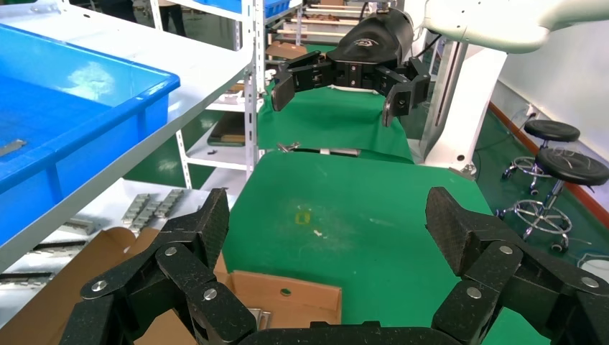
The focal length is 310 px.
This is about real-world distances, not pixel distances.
A straight line from point 284,280 to point 312,240 would be 5.9 inches long.
The z-distance from the camera to point 47,318 is 16.3 inches.
Between point 146,19 and point 69,215, the greater distance from the camera belongs to point 146,19.
The straight-line distance between point 465,103 and point 368,94 is 26.0 inches.
The distance from the camera to point 368,94 is 55.9 inches.
Point 47,318 and point 146,19 sit about 168.4 inches from each other.
